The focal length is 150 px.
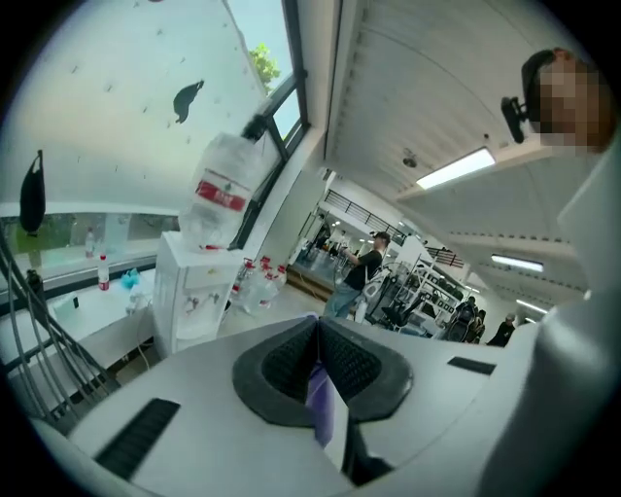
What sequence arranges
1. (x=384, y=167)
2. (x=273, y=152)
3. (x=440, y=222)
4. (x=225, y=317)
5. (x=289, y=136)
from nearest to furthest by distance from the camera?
(x=225, y=317) → (x=273, y=152) → (x=289, y=136) → (x=384, y=167) → (x=440, y=222)

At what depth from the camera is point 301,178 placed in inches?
77.85

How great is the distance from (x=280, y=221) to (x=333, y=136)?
5.885 feet

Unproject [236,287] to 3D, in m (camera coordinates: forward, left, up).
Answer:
(1.452, 0.790, -0.417)

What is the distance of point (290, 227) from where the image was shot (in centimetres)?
205.3

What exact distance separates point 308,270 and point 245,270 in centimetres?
193.8

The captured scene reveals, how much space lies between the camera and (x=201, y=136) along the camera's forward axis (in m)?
0.701

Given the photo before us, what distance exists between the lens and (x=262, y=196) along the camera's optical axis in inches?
77.58

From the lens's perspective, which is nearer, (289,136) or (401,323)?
(289,136)

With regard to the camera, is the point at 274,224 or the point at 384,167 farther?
the point at 384,167

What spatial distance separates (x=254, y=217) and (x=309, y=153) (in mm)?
1246

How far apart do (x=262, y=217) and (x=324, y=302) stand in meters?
1.919

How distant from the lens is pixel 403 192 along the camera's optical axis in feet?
8.815

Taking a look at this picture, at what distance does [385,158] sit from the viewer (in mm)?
2127

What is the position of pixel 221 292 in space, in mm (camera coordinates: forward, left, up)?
(626, 427, -209)

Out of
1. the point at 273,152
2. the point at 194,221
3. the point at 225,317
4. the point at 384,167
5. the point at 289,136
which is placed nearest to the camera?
the point at 194,221

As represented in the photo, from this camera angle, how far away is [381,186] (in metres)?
2.992

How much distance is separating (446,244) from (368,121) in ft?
12.675

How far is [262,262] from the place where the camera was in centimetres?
178.9

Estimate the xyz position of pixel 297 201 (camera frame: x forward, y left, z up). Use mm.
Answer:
(2012, 180, 661)

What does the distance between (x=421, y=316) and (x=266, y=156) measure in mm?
4570

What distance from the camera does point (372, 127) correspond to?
5.416 ft

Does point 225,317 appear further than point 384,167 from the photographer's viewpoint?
No
